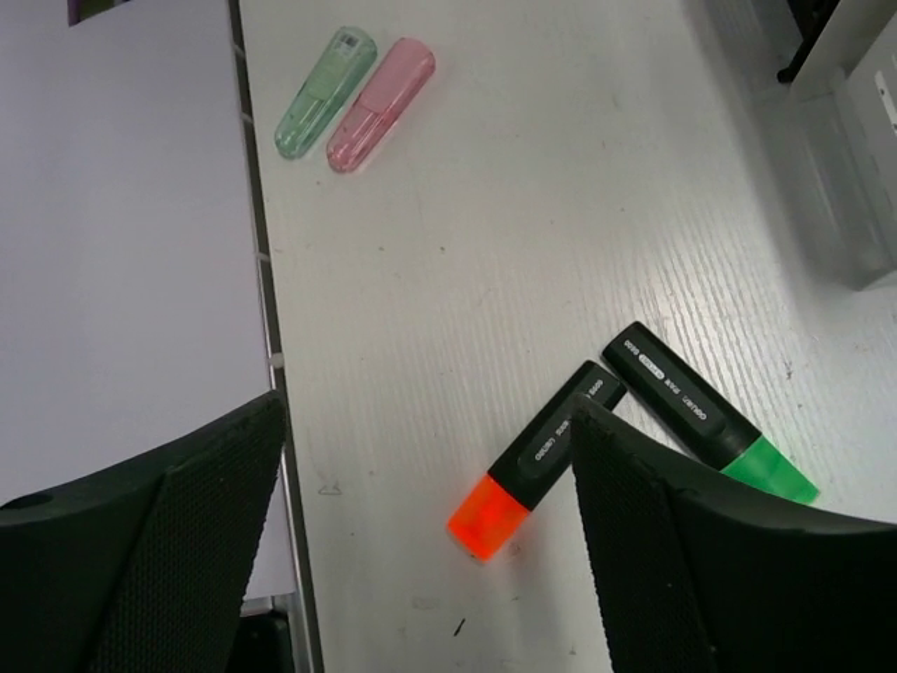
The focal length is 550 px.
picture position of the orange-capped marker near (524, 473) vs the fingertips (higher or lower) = lower
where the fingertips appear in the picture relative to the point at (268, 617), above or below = above
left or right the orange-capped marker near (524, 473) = right
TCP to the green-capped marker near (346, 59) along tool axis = 24.8 cm
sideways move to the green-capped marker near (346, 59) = left: 5.5 cm
